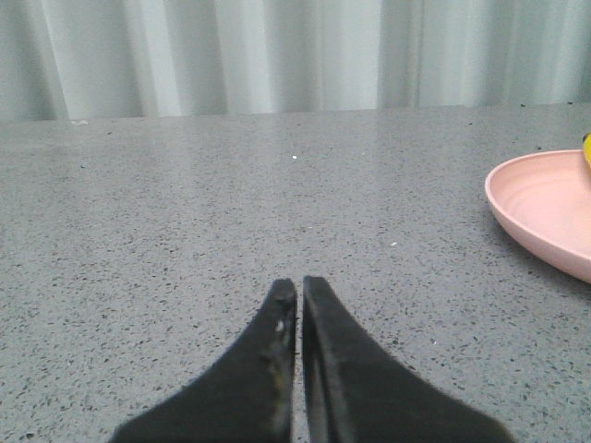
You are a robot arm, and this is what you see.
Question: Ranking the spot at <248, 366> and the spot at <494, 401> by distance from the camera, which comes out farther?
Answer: spot at <494, 401>

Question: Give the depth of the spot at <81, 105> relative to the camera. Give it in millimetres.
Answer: 680

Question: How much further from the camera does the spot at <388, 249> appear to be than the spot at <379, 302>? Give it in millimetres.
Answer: 50

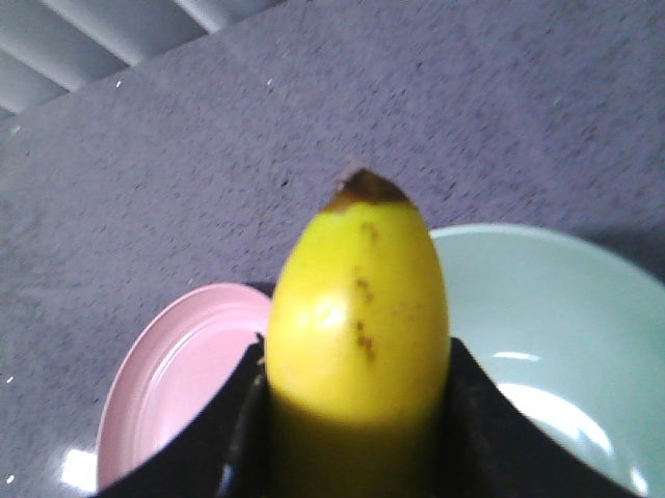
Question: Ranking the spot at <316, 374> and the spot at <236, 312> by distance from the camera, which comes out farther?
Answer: spot at <236, 312>

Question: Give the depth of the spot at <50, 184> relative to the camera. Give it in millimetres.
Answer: 680

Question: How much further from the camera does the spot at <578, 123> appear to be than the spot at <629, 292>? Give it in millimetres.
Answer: 130

